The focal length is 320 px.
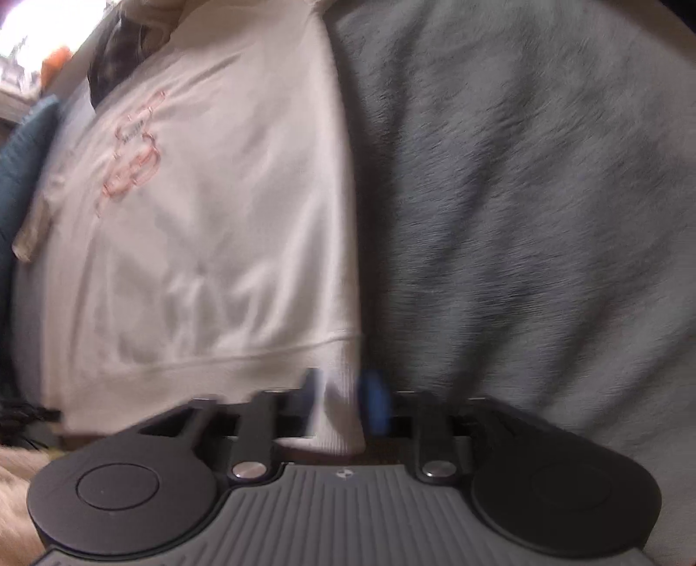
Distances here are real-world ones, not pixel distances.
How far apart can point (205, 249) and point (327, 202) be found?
0.358 feet

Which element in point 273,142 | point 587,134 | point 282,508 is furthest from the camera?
point 273,142

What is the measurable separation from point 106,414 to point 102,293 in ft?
0.44

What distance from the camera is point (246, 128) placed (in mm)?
247

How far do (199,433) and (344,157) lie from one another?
18.6cm

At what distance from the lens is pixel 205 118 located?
274mm

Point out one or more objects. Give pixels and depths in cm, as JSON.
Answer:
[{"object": "pink outline design", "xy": [133, 153], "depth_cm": 32.0}]

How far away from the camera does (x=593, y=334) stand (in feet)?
0.45

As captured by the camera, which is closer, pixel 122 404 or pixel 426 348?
pixel 426 348

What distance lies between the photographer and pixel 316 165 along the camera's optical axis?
0.21m

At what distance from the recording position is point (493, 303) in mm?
161

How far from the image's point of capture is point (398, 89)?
0.668 ft

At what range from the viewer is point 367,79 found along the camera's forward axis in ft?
0.70

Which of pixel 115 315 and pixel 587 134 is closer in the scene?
pixel 587 134

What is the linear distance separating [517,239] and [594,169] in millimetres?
77

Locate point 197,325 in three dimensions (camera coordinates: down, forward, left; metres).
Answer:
(0.021, 0.229, 0.112)

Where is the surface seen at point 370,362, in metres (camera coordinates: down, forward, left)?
(0.036, 0.179, -0.014)

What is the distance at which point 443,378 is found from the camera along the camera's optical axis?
16.5 centimetres
